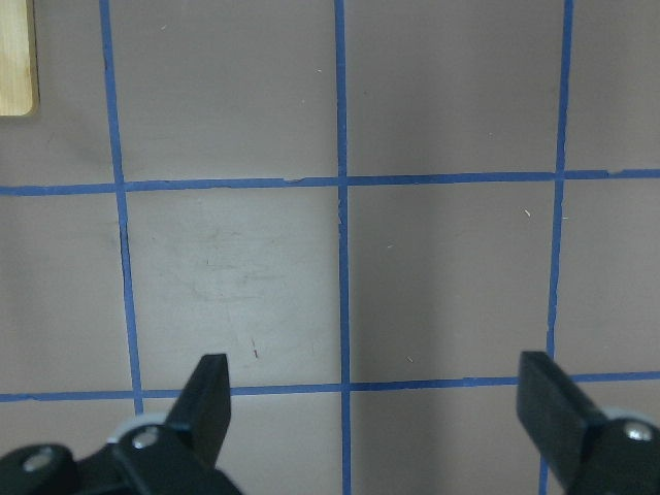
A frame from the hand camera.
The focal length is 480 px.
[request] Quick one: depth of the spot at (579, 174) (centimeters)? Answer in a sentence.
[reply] It's about 52.7 centimeters away.
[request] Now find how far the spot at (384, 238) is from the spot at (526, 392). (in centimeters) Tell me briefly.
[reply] Best guess: 39.6 centimeters.
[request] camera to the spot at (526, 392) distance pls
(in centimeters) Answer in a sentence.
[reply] I'd say 13.8 centimeters.
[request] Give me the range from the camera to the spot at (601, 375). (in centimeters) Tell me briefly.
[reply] Estimated at 56.5 centimeters.
